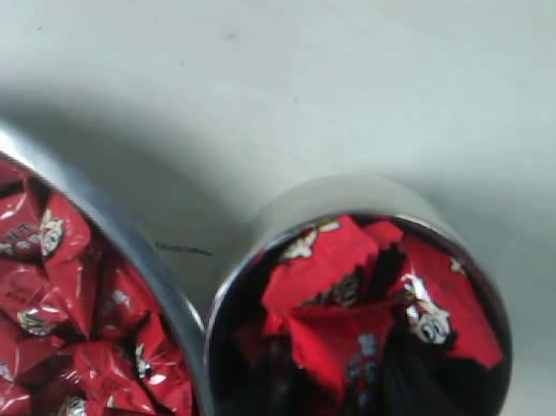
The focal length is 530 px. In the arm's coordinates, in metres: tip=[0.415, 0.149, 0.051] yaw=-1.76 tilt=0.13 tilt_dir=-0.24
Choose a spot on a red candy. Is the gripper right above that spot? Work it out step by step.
Red candy: pixel (70, 251)
Spot straight below the gripper: (339, 375)
Gap right in the picture ~ -0.076 m
Gap up in the picture ~ 0.018 m
Picture right, in the arm's axes = (cos(yaw), sin(yaw)) = (cos(-1.76), sin(-1.76)) = (-0.188, -0.982)
Picture up, in the arm's axes = (-sin(yaw), cos(yaw)) = (0.982, -0.188)
Move = gap right * picture right + gap up * picture up = -0.076 * (-0.188, -0.982) + 0.018 * (0.982, -0.188) = (0.032, 0.071) m
Target = tip + move = (0.415, 0.149) + (0.032, 0.071) = (0.447, 0.220) m
Distance to move = sqrt(0.032**2 + 0.071**2) = 0.078 m
Lined up (within 0.02 m)? 0.078 >= 0.02, so no
